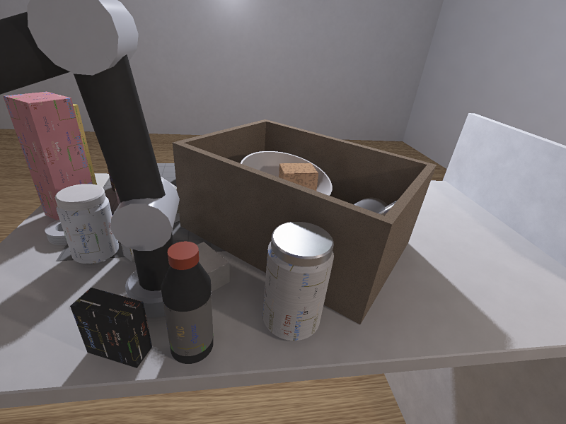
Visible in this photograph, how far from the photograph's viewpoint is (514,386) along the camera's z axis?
0.709 m

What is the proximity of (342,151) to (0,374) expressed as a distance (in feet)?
1.951

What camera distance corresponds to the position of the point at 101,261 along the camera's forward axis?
1.615 feet

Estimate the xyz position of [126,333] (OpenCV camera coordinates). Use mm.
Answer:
(-165, 128, 324)

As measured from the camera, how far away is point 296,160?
0.630m

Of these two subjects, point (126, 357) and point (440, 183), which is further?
point (440, 183)

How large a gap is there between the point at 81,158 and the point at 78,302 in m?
0.339

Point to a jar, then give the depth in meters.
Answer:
(296, 279), 0.344 meters

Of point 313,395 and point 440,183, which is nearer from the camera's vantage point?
point 440,183

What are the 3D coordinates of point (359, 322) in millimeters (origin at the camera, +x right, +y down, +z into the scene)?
(108, 157, 435)

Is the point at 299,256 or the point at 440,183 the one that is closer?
the point at 299,256

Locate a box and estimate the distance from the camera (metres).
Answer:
(299, 174), 0.546 metres

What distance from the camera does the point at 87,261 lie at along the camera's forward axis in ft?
1.586

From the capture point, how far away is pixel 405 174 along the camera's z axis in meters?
0.566

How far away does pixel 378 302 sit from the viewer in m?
0.478

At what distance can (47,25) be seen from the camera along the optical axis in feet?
0.796

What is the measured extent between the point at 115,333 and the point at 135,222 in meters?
0.120

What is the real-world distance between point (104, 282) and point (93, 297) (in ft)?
0.463

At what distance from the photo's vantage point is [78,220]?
446 millimetres
